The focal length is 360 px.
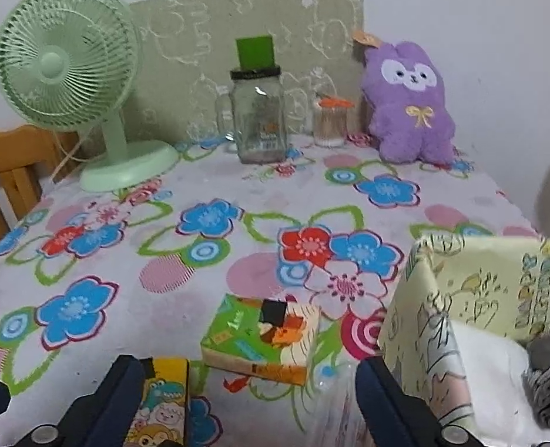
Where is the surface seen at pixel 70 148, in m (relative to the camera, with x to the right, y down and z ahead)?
(-0.409, -0.164, 0.644)

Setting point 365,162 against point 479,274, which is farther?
point 365,162

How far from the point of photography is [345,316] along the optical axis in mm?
269

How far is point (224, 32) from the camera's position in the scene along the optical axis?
22.33 inches

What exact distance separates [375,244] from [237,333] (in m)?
0.178

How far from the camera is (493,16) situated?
0.510 m

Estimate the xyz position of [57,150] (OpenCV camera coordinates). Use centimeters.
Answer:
(-43.2, -16.0, 62.8)

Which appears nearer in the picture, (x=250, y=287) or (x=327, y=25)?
(x=250, y=287)

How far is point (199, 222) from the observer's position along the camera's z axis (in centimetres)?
40.8

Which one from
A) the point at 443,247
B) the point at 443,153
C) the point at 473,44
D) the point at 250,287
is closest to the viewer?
the point at 443,247

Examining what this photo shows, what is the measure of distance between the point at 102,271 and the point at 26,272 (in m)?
0.114

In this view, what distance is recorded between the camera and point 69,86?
1.278ft

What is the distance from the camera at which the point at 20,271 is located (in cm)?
35.0

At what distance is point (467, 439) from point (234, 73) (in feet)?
1.642

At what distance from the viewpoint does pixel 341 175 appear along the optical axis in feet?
1.601

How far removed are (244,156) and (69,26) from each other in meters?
0.315

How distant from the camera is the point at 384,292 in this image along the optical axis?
0.288 metres

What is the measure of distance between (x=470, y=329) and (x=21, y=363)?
0.337m

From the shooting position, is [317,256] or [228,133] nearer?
[317,256]

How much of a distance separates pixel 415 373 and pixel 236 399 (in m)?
0.119

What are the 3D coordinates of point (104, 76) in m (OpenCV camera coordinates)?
(-0.213, -0.196, 0.401)

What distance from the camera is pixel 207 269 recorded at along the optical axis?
0.331m

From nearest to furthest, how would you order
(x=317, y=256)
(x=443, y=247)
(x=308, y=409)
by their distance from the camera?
1. (x=443, y=247)
2. (x=308, y=409)
3. (x=317, y=256)
